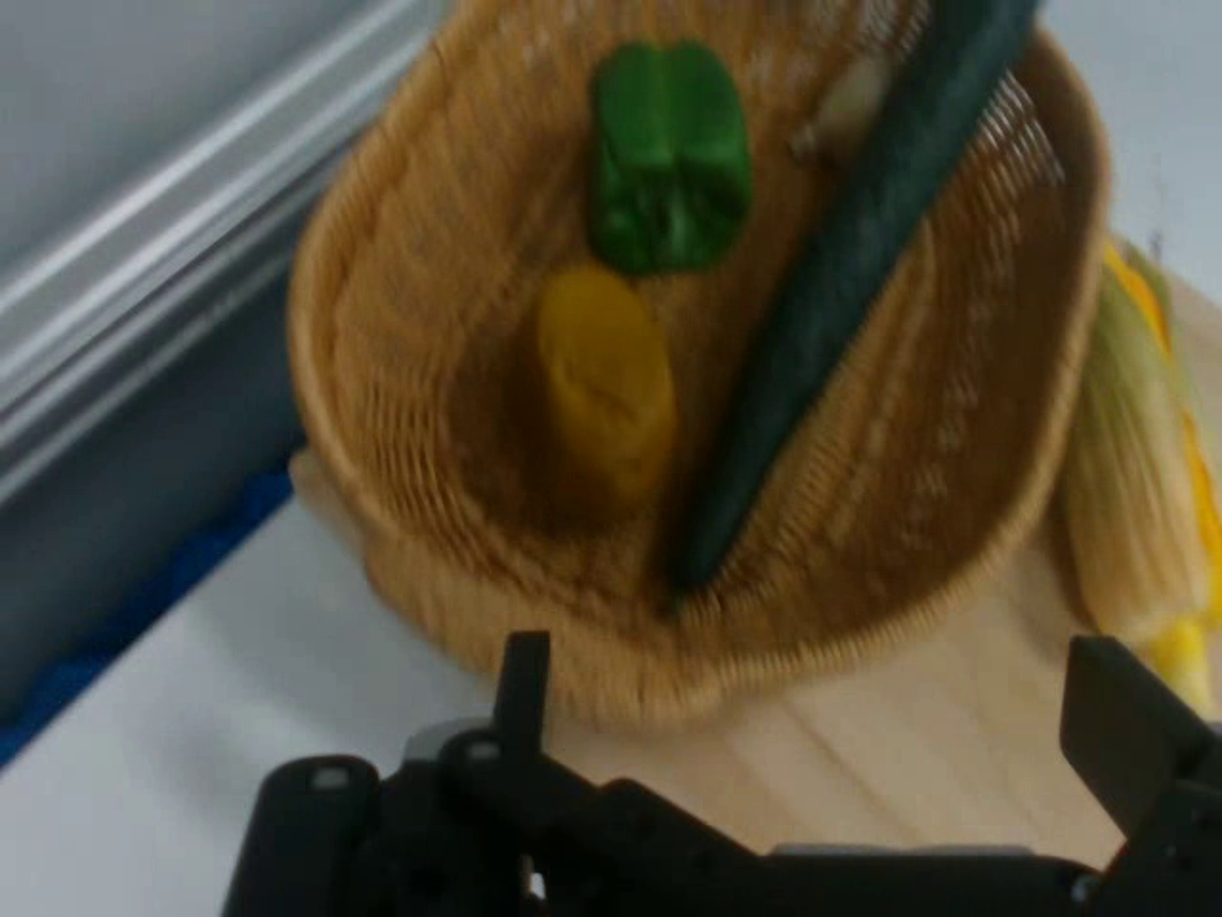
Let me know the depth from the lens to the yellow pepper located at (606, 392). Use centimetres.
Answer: approx. 39.4cm
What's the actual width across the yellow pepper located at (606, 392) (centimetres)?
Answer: approx. 4.4cm
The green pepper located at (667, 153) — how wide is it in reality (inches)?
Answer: approx. 2.4in
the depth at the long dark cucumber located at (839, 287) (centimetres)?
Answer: approx. 41.8cm
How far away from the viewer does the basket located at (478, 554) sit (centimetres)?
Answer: approx. 41.7cm
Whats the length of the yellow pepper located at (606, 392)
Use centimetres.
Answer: approx. 9.4cm
